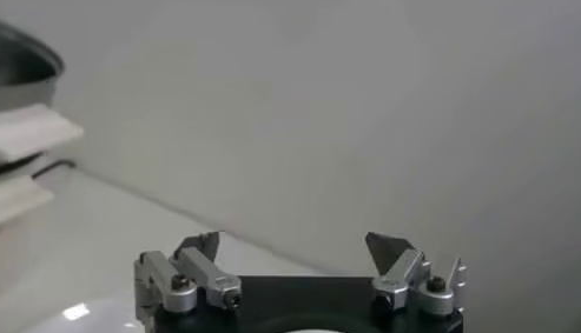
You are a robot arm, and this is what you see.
I'm trying to tell which is farther from the camera, point x=546, y=232 or point x=185, y=178. Answer in a sentence.
Point x=185, y=178 is further.
In three-dimensional space, how far apart are point x=578, y=19 and point x=228, y=251? Roughly is fine. Tell me briefly.
About 51 cm, straight-line.
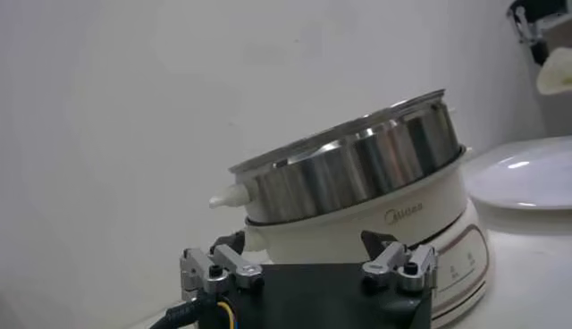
I'm trying to tell which is farther from the camera, point x=551, y=119 or point x=253, y=54. Answer in a sentence.
Point x=551, y=119 is further.
In three-dimensional space, how far apart are point x=239, y=68 and point x=253, y=54? Roughly is fine. Tell me briefly.
About 5 cm, straight-line.
